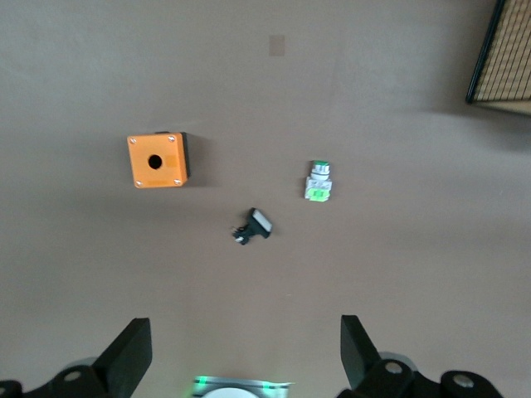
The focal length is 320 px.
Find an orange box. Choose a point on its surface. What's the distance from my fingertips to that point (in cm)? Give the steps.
Where the fingertips would meet: at (247, 324), depth ≈ 16.4 cm
Orange box: at (159, 153), depth ≈ 47.3 cm
Forward = object depth − fingertip depth = 47.3 − 16.4 = 30.9 cm
Right of the fingertips ≈ -14.9 cm
Down from the fingertips ≈ -13.4 cm
Distance = √(forward² + right² + down²) = √(30.9² + (-14.9)² + (-13.4)²) = 36.8 cm
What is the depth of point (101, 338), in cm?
63.6
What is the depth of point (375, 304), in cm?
61.8
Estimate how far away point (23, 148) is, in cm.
52.5
